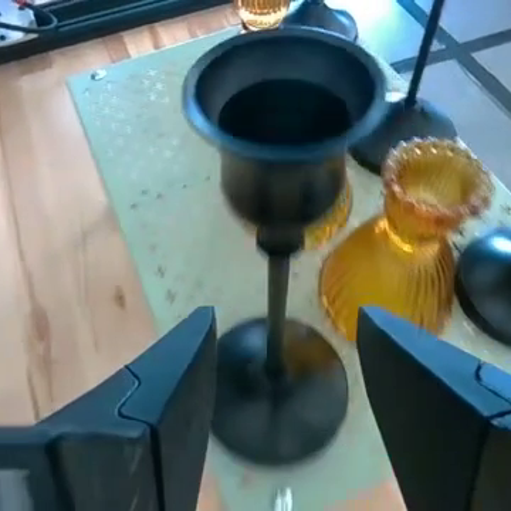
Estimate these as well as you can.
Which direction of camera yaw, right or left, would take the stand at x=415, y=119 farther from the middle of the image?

left

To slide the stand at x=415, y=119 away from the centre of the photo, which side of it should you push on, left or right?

left

